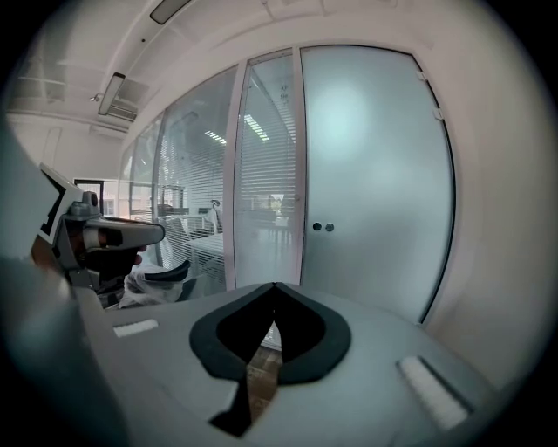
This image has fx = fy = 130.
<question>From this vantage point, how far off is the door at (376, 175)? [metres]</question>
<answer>0.514 m.</answer>
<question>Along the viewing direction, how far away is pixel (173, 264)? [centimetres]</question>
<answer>108.6 cm.</answer>
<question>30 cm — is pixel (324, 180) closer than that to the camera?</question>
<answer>No.</answer>
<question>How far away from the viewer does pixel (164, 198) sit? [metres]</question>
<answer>1.034 m.</answer>
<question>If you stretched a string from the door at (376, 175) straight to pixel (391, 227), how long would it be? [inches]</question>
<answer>10.2 in.</answer>
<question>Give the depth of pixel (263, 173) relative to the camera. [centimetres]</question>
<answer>68.3 cm.</answer>
